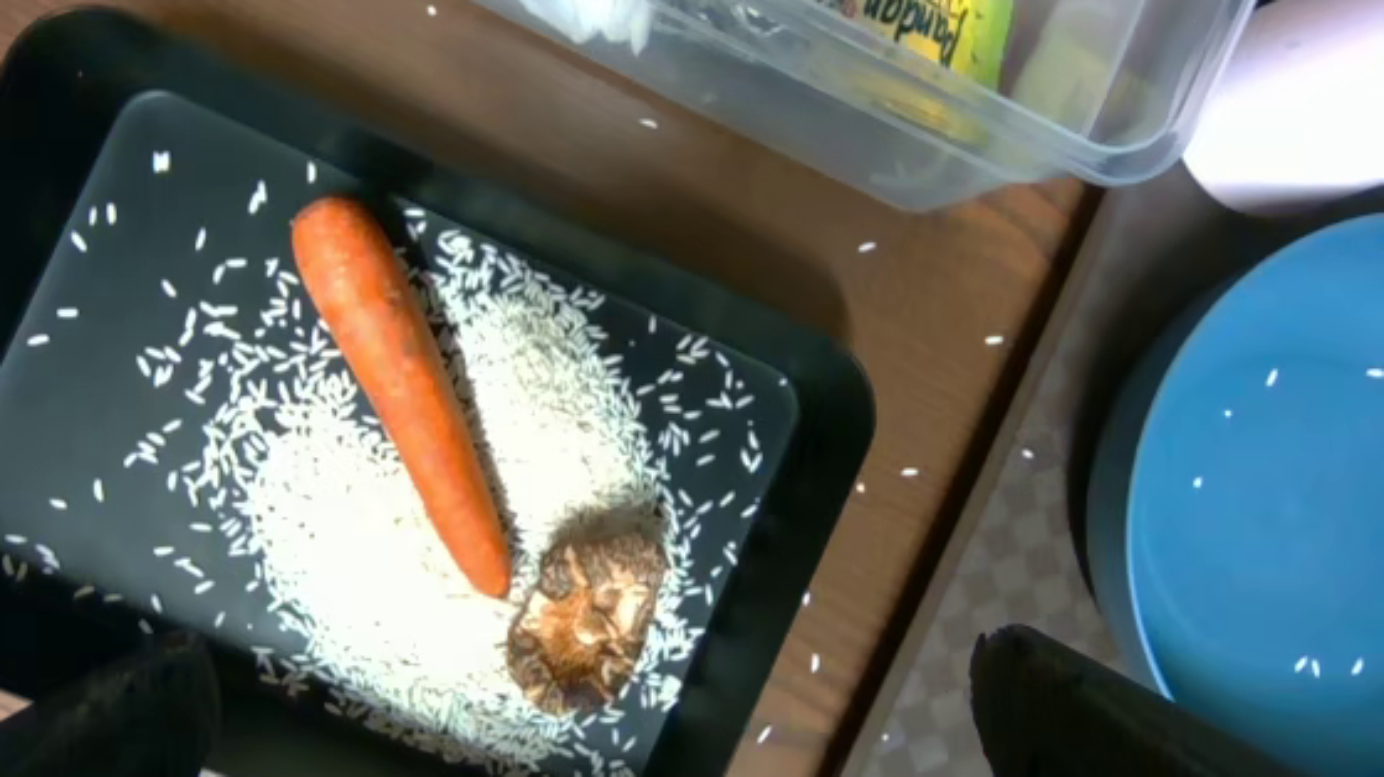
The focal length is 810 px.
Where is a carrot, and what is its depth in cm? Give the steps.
Position in the image: (347, 261)
Edge pixels: (317, 204), (508, 585)
Apparent size = √((508 - 317)² + (585 - 204)²) = 426 px
Physical size ≈ 13.2 cm
Distance from the camera = focal length · physical size / apparent size = 810 · 13.2 / 426 = 25.1 cm
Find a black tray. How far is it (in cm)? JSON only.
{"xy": [110, 92], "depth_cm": 25.4}
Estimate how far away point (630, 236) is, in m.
0.278
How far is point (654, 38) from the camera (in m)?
0.236
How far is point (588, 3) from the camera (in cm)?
23.5
